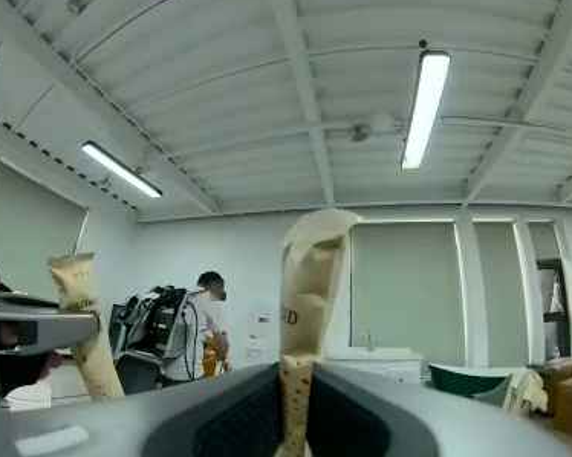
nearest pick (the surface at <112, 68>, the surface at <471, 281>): The surface at <112, 68>.
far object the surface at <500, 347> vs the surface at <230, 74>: The surface at <500, 347>.
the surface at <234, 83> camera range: 1.8 m.
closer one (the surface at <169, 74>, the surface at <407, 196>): The surface at <169, 74>.
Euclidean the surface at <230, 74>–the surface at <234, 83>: 0.1 m.
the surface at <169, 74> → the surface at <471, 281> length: 4.0 m.
